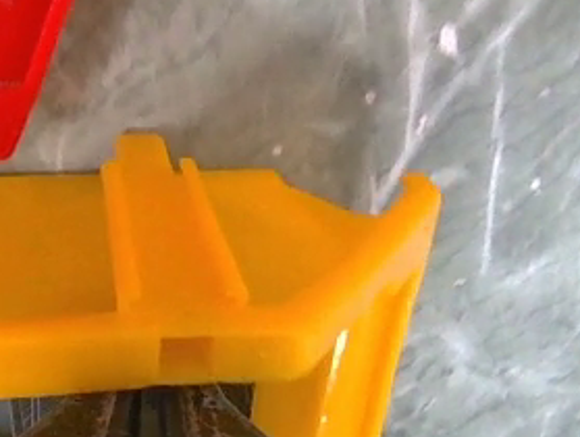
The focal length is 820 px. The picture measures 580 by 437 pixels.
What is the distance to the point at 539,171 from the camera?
204 mm

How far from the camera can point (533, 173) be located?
0.20 meters

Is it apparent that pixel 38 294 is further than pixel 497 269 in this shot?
No

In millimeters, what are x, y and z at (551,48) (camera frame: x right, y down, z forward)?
(56, -37, 190)

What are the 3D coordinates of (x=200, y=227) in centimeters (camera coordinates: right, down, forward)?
(-1.6, 0.2, 14.4)

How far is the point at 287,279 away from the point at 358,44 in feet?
0.21

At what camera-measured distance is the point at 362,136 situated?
188 millimetres

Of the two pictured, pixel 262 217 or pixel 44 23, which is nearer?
pixel 44 23

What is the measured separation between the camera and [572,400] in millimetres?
245

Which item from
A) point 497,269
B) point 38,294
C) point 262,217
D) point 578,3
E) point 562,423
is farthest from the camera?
point 562,423

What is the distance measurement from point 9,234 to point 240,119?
59 mm

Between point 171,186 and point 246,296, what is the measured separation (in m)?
0.04

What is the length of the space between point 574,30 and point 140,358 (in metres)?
0.13

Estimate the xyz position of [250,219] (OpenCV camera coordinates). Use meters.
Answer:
(-0.008, 0.000, 0.160)

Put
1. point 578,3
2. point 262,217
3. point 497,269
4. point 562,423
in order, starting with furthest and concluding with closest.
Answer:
point 562,423 > point 497,269 > point 578,3 > point 262,217

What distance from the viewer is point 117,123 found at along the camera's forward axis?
0.17 m

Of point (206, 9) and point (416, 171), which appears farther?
point (416, 171)

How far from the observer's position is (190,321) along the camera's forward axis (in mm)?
115

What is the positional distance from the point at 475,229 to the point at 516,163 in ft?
0.06

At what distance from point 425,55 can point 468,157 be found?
28 mm

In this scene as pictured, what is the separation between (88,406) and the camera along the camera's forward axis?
108 mm

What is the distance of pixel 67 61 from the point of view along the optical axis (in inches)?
6.40

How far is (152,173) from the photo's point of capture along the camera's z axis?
0.527 feet
